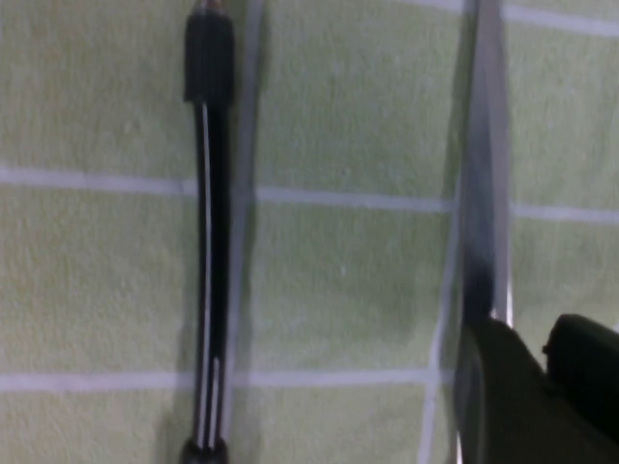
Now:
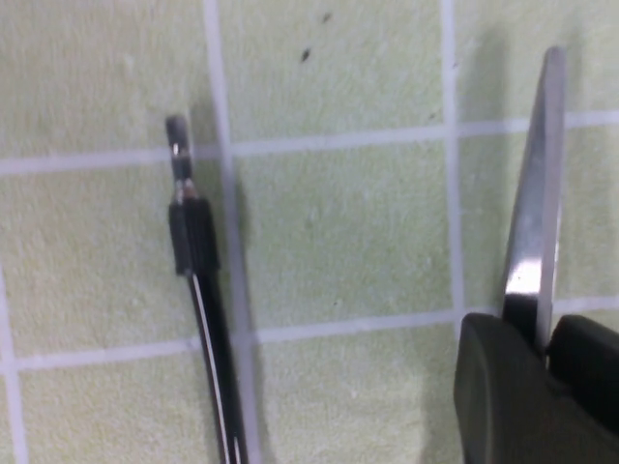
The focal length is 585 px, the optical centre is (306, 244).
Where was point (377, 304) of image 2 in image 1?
[385, 180]
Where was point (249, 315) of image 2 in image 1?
[251, 167]
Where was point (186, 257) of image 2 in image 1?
[198, 81]
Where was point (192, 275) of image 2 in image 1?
[202, 104]
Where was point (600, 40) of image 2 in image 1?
out of view
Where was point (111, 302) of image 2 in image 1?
[100, 120]
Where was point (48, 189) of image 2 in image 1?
out of view
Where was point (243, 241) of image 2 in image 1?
[259, 82]
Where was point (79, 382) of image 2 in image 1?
[49, 206]
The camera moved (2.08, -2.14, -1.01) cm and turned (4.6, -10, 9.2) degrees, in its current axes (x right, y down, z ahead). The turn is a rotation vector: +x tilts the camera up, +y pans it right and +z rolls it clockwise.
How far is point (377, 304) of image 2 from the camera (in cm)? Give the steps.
Match in image 1: (385, 180)
Lens distortion: small
With the camera's turn undone = (385, 180) rotated by (-4.6, 10, -9.2) degrees = (483, 205)
Disparity in x = 483 - 377 = 106 px
Pixels from centre = 483 - 306 = 177 px
Depth = (focal length * move right - pixels from centre * move ahead) / disparity = (585 * 2.08 - 177 * (-1.01)) / 106 = (1216.8 - (-178.77)) / 106 = 1395.57 / 106 = 13.2 cm
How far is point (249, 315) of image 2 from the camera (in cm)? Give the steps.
Match in image 1: (251, 167)
Lens distortion: small
With the camera's turn undone = (251, 167) rotated by (-4.6, 10, -9.2) degrees = (345, 216)
Disparity in y = 216 - 315 = -99 px
Pixels from centre = 216 - 244 = -28 px
Depth = (focal length * move down - pixels from centre * move ahead) / disparity = (585 * (-2.14) - (-28) * (-1.01)) / (-99) = (-1251.9 - 28.28) / (-99) = -1280.18 / (-99) = 12.9 cm
